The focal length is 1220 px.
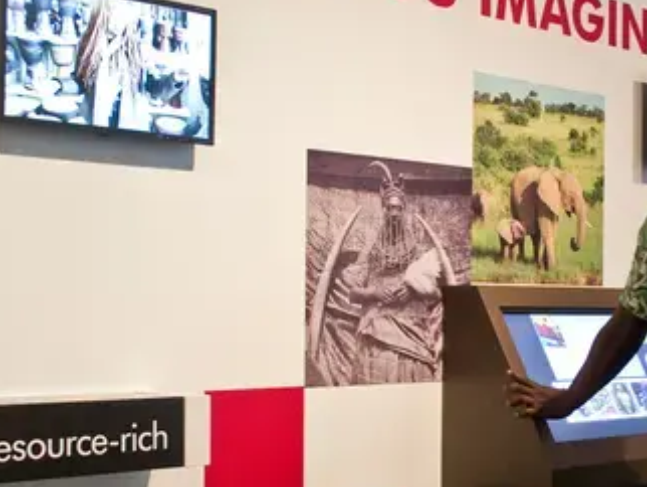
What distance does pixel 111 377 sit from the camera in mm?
2822

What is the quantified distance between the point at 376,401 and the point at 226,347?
0.51 m

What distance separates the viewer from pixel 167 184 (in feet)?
9.61

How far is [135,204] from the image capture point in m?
2.87

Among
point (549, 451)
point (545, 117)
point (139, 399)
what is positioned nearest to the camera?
point (139, 399)

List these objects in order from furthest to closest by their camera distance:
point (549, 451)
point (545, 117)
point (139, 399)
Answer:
point (545, 117) → point (549, 451) → point (139, 399)

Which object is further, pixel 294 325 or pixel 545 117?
pixel 545 117

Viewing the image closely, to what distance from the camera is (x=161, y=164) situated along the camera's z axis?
2.92 metres

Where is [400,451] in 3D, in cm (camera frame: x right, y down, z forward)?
(21, 58, 335)

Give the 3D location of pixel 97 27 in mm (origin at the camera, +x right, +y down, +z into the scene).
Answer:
(-492, -471, 2749)

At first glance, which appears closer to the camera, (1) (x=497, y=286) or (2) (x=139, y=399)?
(2) (x=139, y=399)

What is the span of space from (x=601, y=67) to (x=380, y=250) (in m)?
1.15

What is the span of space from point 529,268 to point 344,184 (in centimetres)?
77

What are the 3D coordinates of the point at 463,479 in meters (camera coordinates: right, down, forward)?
(0.39, 0.66, 3.37)

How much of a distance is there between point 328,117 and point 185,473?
986mm

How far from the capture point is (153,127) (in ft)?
9.26

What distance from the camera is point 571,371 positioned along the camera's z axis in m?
3.35

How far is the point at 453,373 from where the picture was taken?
3.41 m

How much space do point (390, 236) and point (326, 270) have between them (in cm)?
24

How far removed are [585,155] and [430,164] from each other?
0.71m

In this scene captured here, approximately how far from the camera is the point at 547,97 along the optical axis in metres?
3.78

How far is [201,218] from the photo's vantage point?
9.79ft
